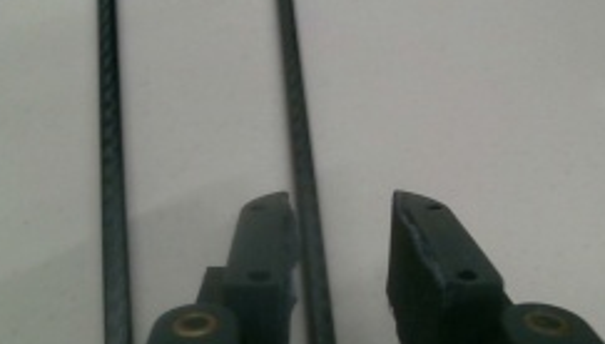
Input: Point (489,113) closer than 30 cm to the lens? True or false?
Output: true
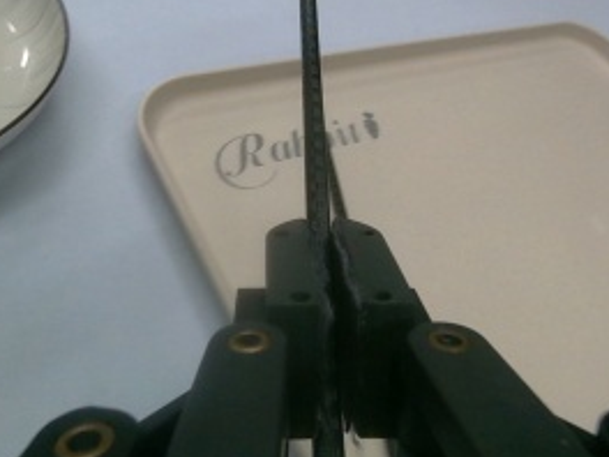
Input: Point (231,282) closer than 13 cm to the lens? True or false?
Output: false
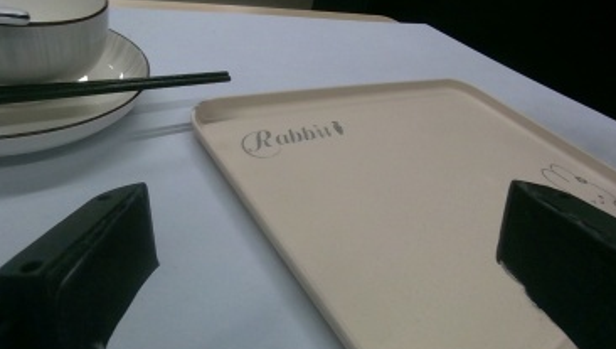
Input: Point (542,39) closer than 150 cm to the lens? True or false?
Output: true
